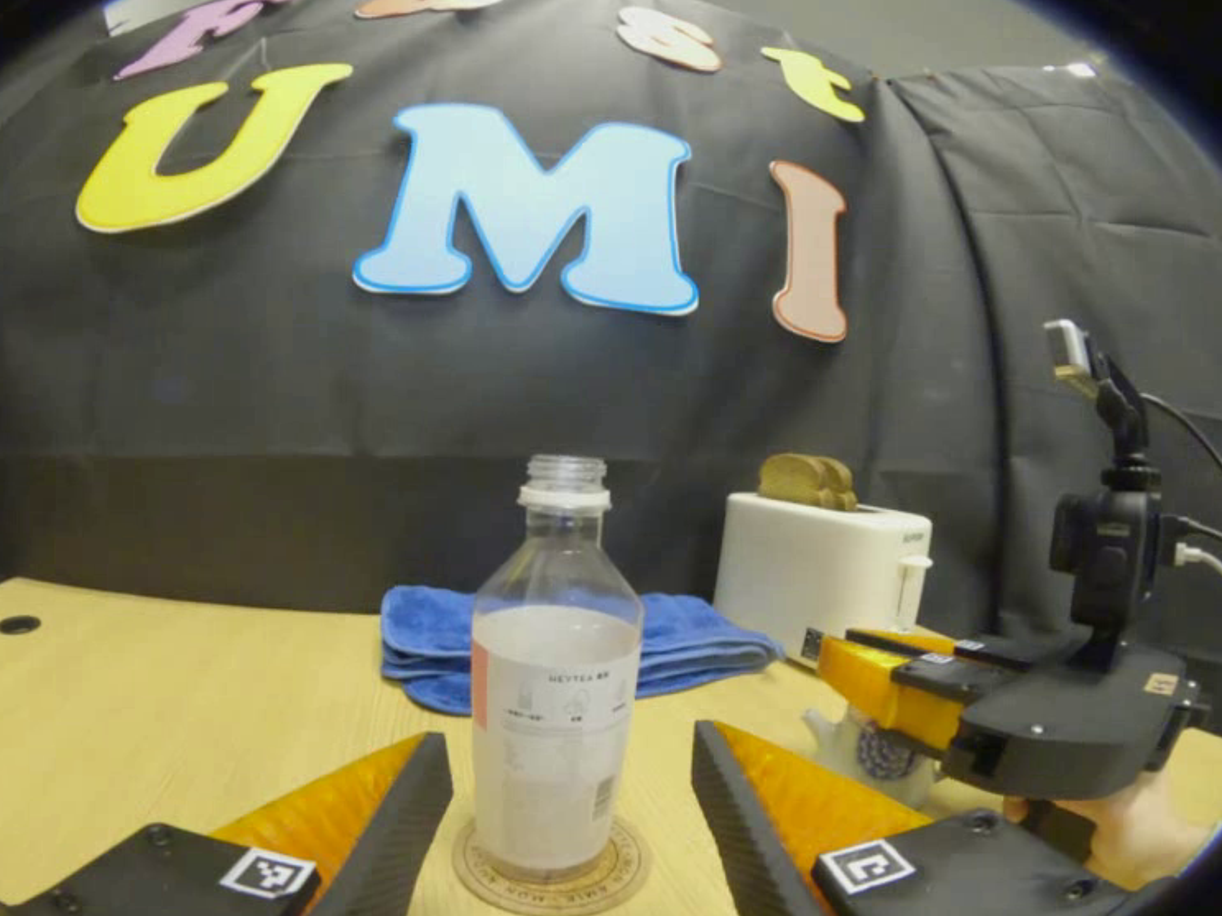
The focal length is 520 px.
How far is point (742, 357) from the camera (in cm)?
60.5
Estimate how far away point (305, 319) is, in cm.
49.5
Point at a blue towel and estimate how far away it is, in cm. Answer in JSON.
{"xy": [698, 648], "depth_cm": 43.2}
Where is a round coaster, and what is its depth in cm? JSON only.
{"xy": [596, 890], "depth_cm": 17.5}
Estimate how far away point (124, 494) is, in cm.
47.4
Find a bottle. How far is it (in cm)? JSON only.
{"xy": [560, 610], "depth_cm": 16.6}
